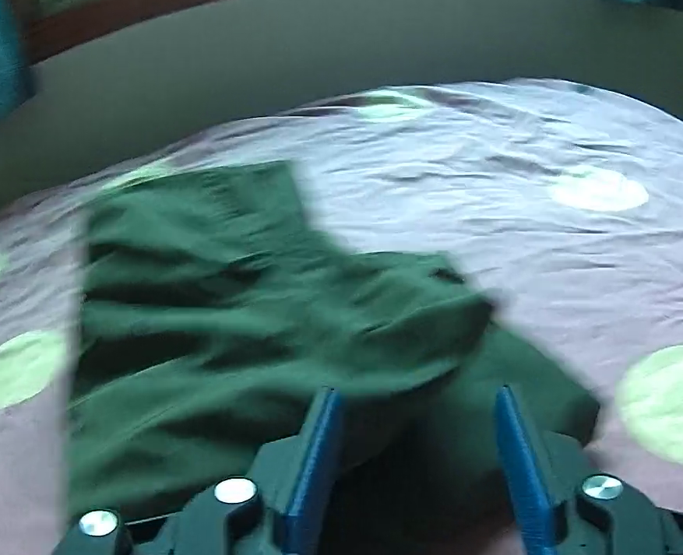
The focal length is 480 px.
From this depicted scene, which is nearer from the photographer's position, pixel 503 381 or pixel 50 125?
pixel 503 381

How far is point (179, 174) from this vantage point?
0.315 metres

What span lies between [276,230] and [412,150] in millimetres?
322

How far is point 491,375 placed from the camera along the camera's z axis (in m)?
0.235

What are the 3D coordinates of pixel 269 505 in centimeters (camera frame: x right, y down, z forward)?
(-1.4, 4.1, 7.9)

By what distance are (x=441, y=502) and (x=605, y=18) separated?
1.147m

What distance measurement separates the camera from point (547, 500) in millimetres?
72

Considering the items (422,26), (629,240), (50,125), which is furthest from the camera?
(422,26)

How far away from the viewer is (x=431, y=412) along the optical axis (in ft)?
0.715

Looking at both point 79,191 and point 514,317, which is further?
point 79,191

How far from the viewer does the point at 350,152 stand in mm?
566

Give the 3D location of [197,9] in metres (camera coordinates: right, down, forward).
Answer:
(-0.260, -0.445, 0.693)

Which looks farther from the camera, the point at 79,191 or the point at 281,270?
the point at 79,191

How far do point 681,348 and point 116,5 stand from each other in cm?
89.1

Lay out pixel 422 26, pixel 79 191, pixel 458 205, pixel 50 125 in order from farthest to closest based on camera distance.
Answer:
pixel 422 26 > pixel 50 125 > pixel 79 191 > pixel 458 205

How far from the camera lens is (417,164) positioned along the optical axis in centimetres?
52.2

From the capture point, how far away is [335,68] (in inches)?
31.69

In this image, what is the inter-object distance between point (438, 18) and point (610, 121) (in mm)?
420

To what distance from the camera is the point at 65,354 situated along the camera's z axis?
36.4 cm

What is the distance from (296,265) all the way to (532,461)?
0.192 metres

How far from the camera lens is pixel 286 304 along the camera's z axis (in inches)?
9.47

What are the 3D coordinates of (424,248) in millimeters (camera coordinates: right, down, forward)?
(70, -24, 400)

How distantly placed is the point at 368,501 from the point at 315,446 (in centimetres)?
11.6
